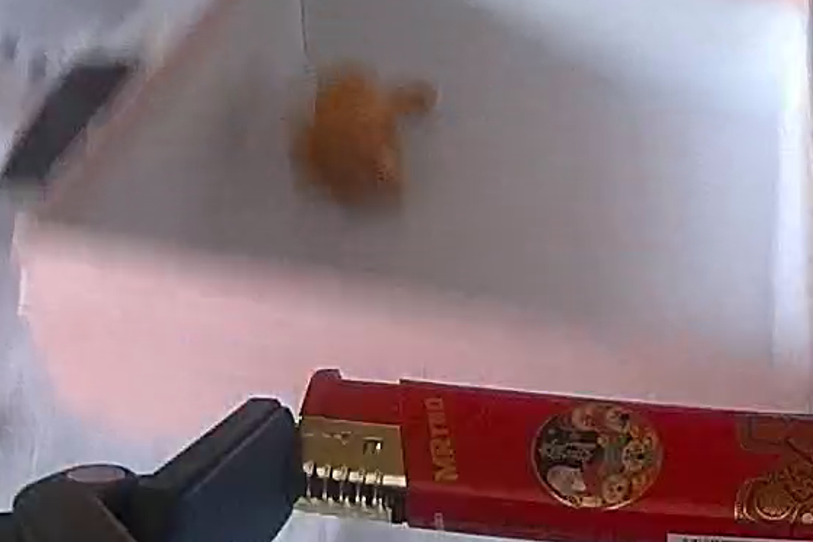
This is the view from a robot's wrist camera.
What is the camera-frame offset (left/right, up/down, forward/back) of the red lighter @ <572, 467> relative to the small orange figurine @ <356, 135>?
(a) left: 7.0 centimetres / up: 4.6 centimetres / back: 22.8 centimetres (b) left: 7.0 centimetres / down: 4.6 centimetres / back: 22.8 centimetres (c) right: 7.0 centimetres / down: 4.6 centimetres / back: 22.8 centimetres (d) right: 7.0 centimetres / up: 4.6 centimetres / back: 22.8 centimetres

(c) right: 7.0 centimetres / down: 4.6 centimetres / back: 22.8 centimetres

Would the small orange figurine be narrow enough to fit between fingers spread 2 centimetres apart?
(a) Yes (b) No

(b) No

